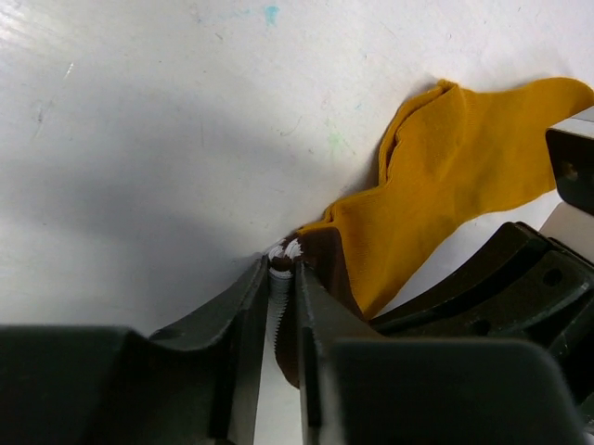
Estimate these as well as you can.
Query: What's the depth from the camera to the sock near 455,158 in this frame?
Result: approx. 20.6 cm
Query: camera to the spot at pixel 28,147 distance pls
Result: approx. 9.7 cm
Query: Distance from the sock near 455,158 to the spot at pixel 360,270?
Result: approx. 8.9 cm
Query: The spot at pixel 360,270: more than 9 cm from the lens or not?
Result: yep
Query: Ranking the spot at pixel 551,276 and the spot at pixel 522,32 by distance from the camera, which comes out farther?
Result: the spot at pixel 522,32
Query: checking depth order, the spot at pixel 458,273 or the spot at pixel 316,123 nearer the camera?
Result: the spot at pixel 316,123
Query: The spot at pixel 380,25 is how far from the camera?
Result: approx. 15.6 cm
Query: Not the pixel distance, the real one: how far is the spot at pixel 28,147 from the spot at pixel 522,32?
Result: approx. 26.6 cm
